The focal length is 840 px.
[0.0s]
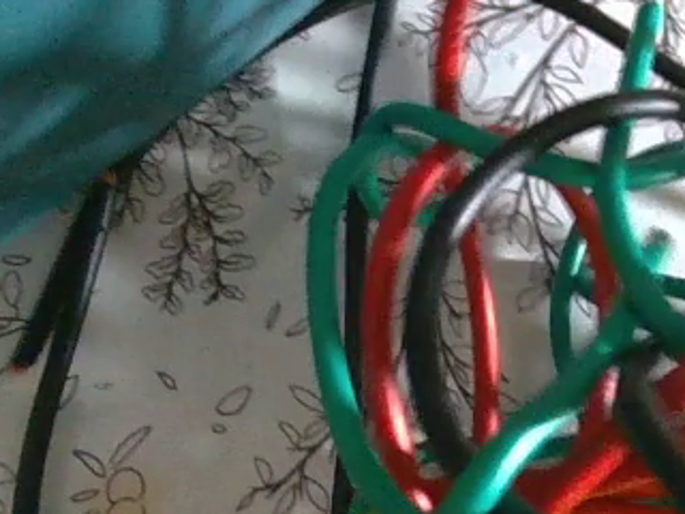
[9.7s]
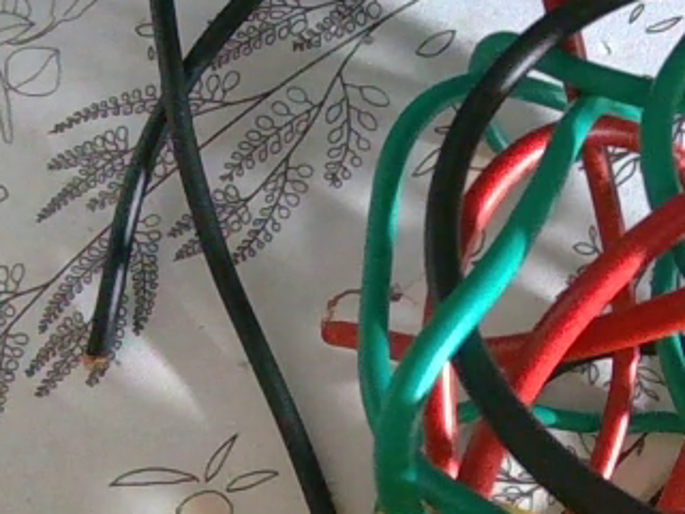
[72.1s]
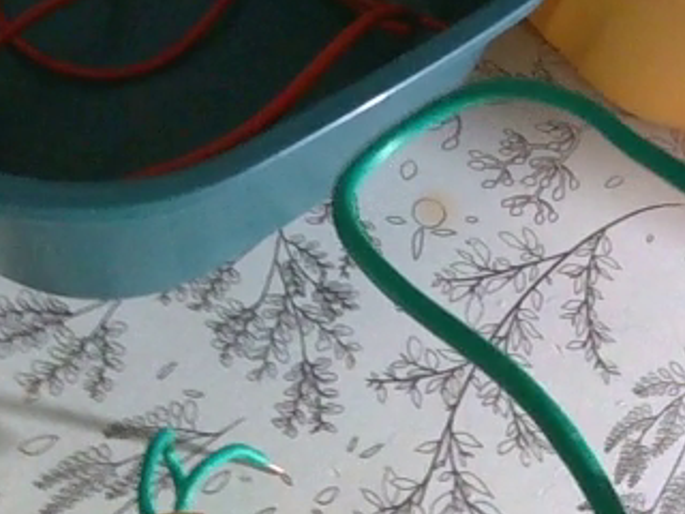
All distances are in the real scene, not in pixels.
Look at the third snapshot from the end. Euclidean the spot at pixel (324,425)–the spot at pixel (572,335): 0.037 metres.
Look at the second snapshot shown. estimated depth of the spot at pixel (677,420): 0.104 metres.
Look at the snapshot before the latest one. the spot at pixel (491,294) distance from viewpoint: 0.067 metres.
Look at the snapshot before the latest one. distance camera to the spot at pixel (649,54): 0.119 metres.
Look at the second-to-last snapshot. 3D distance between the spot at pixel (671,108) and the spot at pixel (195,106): 0.075 metres.
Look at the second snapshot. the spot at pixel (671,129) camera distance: 0.075 metres.
